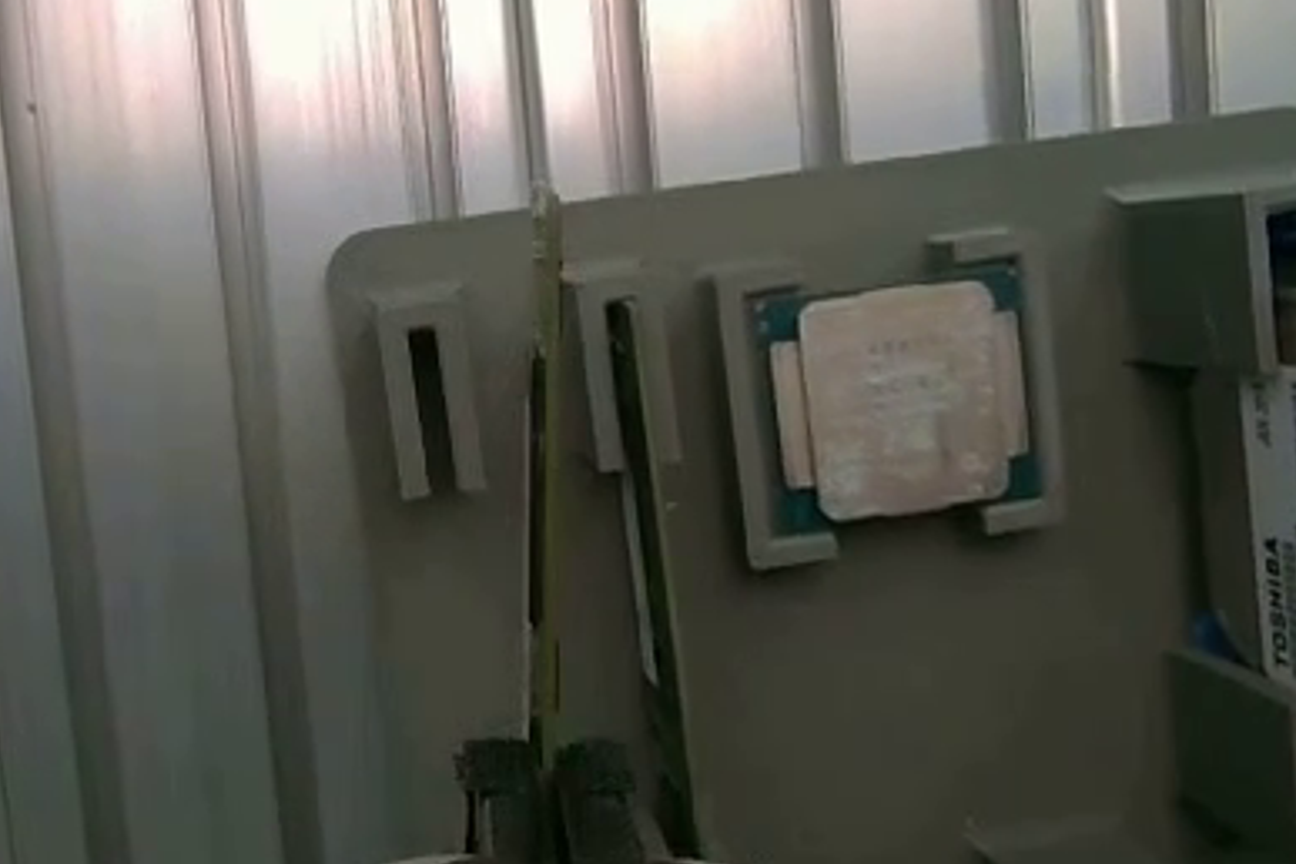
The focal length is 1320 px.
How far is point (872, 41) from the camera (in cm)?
27.0
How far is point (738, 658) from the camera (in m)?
0.265
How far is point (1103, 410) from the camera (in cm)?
26.7
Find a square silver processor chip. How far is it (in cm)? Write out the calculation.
Pixel: (915, 366)
Edges: (900, 290), (927, 510)
Apparent size = √((927 - 900)² + (510 - 290)²) = 222 px
True size ≈ 4.3 cm
Depth = focal length × true size / apparent size = 1320 × 4.3 / 222 = 25.6 cm
